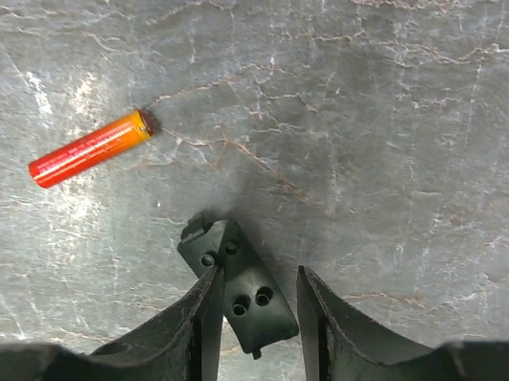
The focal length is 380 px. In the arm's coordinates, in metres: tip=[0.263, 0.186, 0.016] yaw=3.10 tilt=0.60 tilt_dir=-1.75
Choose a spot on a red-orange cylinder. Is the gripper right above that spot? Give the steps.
Red-orange cylinder: pixel (90, 148)
Spot straight below the gripper: (259, 276)
Error right in the picture ~ -0.057 m
Error up in the picture ~ 0.051 m
Picture right, in the arm's axes = (cos(yaw), sin(yaw)) = (cos(3.10), sin(3.10)) = (-0.999, 0.042)
Picture up, in the arm's axes = (-sin(yaw), cos(yaw)) = (-0.042, -0.999)
Move = error right * picture right + error up * picture up = -0.057 * (-0.999, 0.042) + 0.051 * (-0.042, -0.999) = (0.055, -0.053) m
Goal = tip + move = (0.263, 0.186) + (0.055, -0.053) = (0.318, 0.133) m
Length of the move = sqrt(0.055**2 + (-0.053)**2) = 0.076 m
Lined up (within 0.02 m)? 0.076 >= 0.02, so no
